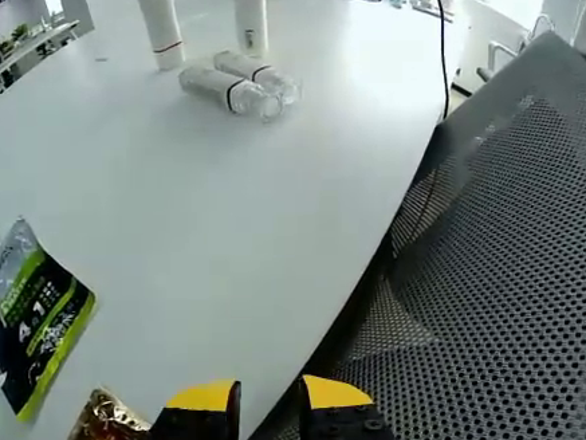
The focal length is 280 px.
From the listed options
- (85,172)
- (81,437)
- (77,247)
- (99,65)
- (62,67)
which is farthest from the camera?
(62,67)

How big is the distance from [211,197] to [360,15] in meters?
0.637

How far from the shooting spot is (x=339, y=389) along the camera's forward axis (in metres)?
0.088

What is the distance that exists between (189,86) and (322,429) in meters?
0.314

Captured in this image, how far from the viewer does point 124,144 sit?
0.761ft

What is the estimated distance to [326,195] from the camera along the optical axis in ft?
0.643

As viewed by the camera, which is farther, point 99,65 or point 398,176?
point 99,65

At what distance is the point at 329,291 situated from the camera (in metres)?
0.156

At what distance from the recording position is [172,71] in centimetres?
32.4

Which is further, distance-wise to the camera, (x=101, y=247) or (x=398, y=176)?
(x=398, y=176)

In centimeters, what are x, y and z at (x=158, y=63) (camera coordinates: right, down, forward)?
(-18.0, -22.7, 32.3)

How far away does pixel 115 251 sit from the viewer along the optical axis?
0.165 metres

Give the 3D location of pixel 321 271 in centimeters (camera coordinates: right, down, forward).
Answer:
(1.7, 3.0, 16.3)

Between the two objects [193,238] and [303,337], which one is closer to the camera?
[303,337]

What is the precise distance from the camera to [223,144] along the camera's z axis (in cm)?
22.6

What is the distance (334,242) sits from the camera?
0.174 m

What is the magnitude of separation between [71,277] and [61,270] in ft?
0.048

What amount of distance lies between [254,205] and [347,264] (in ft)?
0.239

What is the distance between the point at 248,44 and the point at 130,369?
36.9 centimetres

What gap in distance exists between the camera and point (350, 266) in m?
0.165

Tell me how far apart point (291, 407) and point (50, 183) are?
11.51 inches

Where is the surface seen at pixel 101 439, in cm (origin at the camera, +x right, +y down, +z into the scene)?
(-10.5, 12.0, 9.4)

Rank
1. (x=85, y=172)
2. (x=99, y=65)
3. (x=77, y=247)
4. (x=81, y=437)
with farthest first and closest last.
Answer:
(x=99, y=65) > (x=85, y=172) > (x=77, y=247) > (x=81, y=437)
